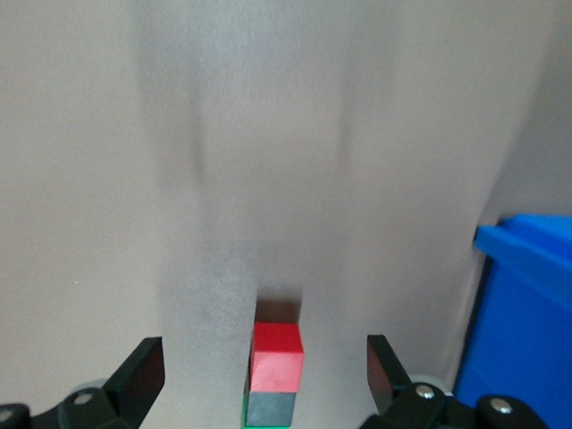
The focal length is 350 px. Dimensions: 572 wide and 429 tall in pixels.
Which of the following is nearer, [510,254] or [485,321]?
[510,254]

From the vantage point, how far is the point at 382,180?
24.7 centimetres

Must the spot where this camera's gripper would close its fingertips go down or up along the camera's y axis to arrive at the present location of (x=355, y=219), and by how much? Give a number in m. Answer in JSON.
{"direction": "up", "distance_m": 0.057}

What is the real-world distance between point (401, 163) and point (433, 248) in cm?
7.4

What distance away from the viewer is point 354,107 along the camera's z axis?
9.06 inches

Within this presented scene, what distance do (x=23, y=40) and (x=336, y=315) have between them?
27.5 cm

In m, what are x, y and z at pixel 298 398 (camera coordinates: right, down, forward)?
(0.009, 0.158, 0.298)

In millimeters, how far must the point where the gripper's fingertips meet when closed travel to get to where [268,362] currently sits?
85

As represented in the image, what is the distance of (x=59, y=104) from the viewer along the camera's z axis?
0.21 meters

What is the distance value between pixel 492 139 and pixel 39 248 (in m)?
0.33

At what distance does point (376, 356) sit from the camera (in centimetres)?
13.0

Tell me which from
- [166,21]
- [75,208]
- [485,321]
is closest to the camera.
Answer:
[166,21]

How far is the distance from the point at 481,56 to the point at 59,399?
40.3 cm

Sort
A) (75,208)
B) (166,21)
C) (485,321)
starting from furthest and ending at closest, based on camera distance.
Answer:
(485,321) → (75,208) → (166,21)

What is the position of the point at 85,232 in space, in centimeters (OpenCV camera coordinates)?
(-14.0, 1.2, 23.6)

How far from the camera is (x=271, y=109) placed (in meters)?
0.23

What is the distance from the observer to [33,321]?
25.2 cm

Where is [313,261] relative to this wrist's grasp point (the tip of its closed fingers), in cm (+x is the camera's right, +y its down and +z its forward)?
(3.0, -2.6, 9.7)

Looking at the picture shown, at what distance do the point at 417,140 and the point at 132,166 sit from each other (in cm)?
19.5

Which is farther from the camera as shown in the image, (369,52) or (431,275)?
(431,275)

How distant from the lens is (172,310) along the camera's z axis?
26.1 centimetres

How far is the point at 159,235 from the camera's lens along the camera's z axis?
242 millimetres

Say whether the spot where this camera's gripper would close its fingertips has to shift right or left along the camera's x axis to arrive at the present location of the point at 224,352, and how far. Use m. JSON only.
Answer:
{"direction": "left", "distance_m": 0.040}

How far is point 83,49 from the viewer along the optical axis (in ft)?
0.67

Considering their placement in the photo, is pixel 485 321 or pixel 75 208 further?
pixel 485 321

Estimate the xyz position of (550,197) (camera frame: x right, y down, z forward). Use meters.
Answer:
(0.203, -0.014, 0.266)

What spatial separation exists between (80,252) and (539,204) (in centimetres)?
34.3
